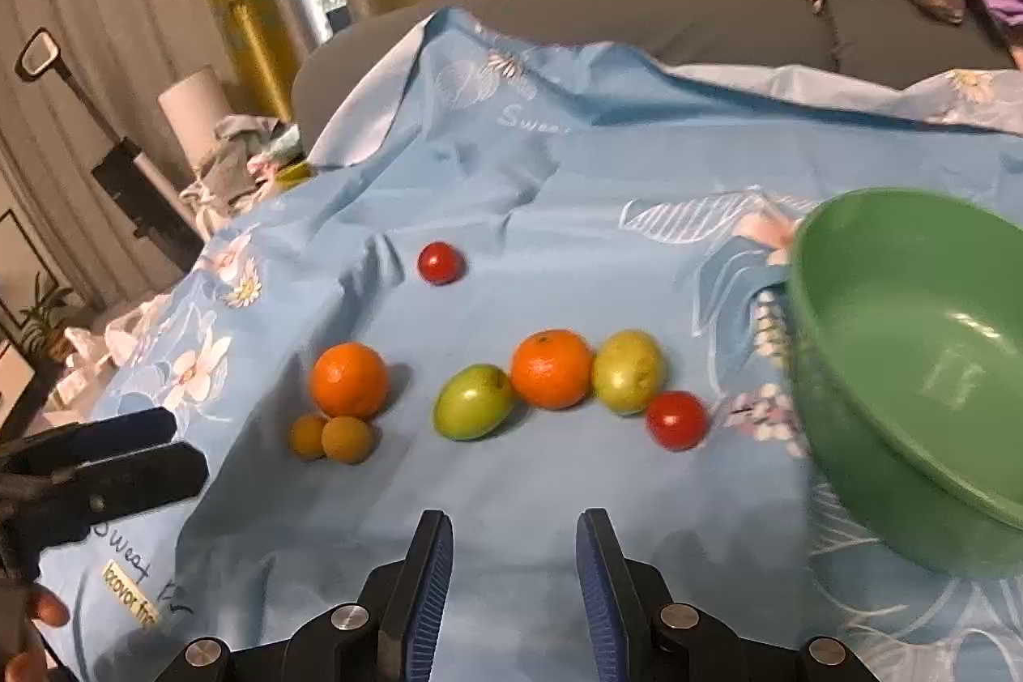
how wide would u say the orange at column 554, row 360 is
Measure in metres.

0.039

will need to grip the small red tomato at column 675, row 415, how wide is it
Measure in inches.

1.1

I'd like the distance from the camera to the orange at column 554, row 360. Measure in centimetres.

23.8

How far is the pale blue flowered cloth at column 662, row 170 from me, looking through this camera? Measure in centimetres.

40.3

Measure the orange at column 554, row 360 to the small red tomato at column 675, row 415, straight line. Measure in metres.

0.063

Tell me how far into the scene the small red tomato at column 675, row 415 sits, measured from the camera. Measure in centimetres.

21.2

